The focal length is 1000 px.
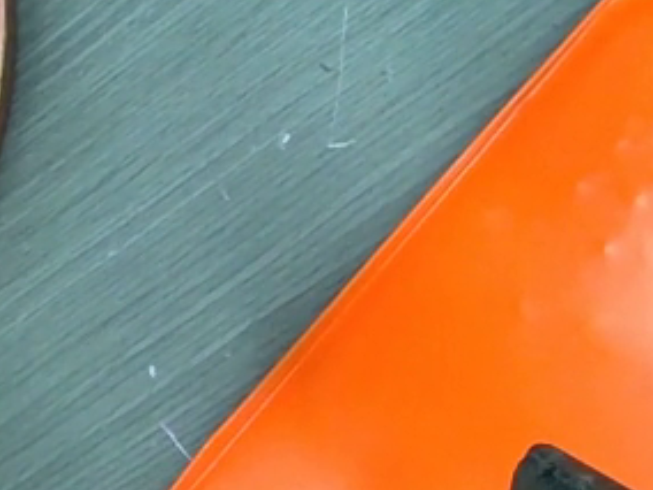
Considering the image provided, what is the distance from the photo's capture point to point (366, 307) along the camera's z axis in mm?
316

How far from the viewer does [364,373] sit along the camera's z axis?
12.41 inches

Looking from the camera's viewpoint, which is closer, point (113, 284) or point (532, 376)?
point (532, 376)

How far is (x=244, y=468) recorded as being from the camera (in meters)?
0.319

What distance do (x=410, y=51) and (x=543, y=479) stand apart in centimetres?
20.7

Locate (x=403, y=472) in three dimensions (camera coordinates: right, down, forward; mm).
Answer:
(24, 72, 312)

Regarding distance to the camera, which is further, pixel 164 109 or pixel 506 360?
pixel 164 109

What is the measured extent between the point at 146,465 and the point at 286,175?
0.349 ft

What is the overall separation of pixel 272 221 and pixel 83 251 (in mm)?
65

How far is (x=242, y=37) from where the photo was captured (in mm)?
328

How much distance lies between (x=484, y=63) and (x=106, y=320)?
14.6 centimetres

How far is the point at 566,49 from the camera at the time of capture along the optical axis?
1.018 feet

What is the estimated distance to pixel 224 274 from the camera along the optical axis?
1.064ft

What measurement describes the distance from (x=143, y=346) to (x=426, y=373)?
9.3cm

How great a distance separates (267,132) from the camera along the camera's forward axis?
32.5 centimetres

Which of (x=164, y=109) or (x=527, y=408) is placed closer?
(x=527, y=408)

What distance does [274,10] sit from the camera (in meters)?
0.327

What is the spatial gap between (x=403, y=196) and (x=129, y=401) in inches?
4.41

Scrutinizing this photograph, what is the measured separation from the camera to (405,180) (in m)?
0.317

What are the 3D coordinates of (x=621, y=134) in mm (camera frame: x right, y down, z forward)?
(87, -32, 309)

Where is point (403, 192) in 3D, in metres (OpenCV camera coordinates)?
(0.023, -0.016, 0.317)
